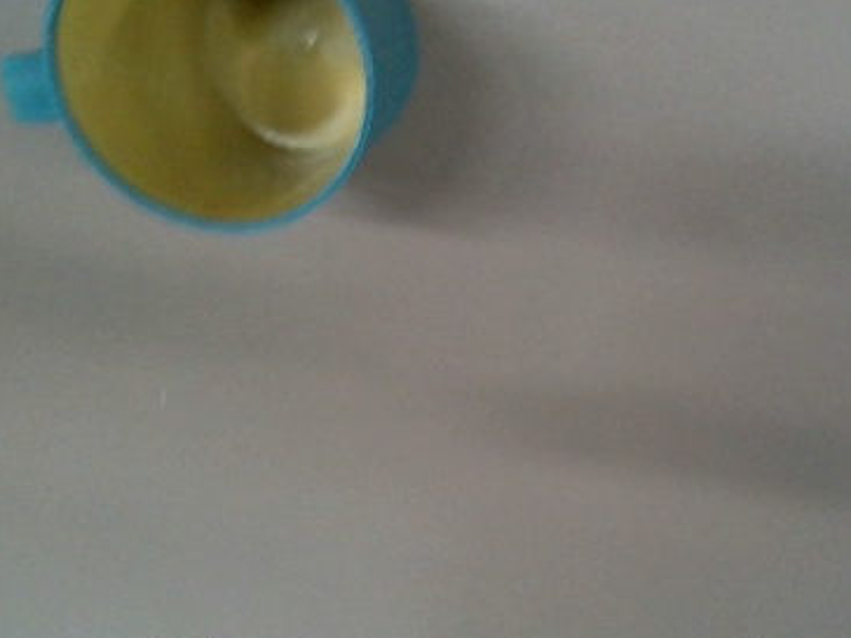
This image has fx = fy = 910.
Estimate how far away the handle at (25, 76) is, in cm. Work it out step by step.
Physical size: about 2.0 cm
Edges: (18, 51), (40, 123)
Apparent size = sqrt((40 - 18)^2 + (123 - 51)^2) = 75 px
Depth = focal length * physical size / apparent size = 910 * 2.0 / 75 = 24.3 cm
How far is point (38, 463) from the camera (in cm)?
38.4
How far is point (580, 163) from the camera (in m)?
0.331
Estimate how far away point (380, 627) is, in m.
0.412
